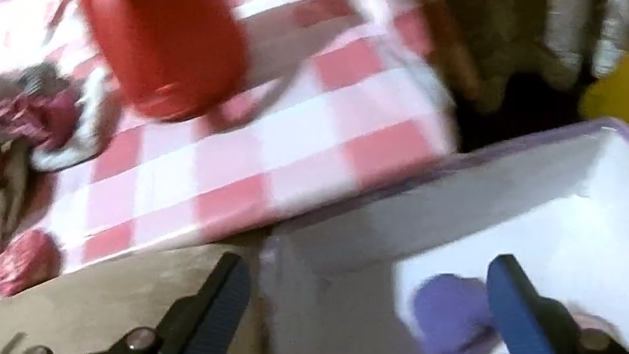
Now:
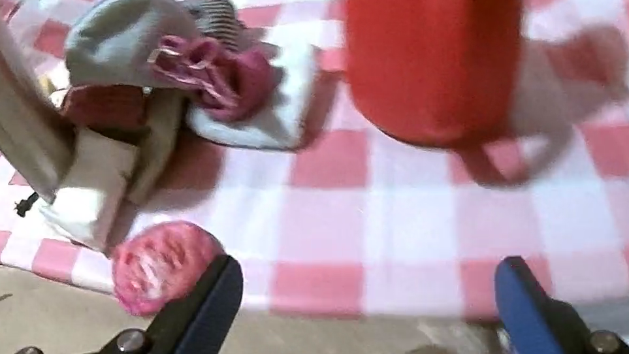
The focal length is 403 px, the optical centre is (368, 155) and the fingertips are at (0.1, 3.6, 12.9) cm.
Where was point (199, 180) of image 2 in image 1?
[44, 200]
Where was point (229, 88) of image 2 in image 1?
[41, 124]
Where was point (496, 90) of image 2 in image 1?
[217, 59]
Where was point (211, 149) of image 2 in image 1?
[51, 176]
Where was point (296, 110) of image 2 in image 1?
[90, 126]
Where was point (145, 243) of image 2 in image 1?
[7, 250]
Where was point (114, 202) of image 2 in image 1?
out of view
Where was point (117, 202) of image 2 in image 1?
out of view
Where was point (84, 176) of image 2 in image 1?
out of view
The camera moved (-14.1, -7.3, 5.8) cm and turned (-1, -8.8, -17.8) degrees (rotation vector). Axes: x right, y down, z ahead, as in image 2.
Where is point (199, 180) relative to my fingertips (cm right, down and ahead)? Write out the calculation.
Match in image 1: (44, 200)
Lens distortion: too large to triangulate
Depth ≈ 28.9 cm
Right of the camera ≈ -13.0 cm
Down from the camera ≈ 1.9 cm
Offset = (right, down, depth) - fingertips = (-13.0, 1.9, 28.9) - (0.1, 3.6, 12.9) = (-13.1, -1.7, 16.0) cm
Would closing now pinch that exact spot? no
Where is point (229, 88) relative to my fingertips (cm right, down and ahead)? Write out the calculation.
Match in image 1: (41, 124)
Lens distortion: too large to triangulate
Depth ≈ 26.9 cm
Right of the camera ≈ -9.8 cm
Down from the camera ≈ -4.7 cm
Offset = (right, down, depth) - fingertips = (-9.8, -4.7, 26.9) - (0.1, 3.6, 12.9) = (-9.9, -8.3, 14.0) cm
Would closing now pinch that exact spot? no
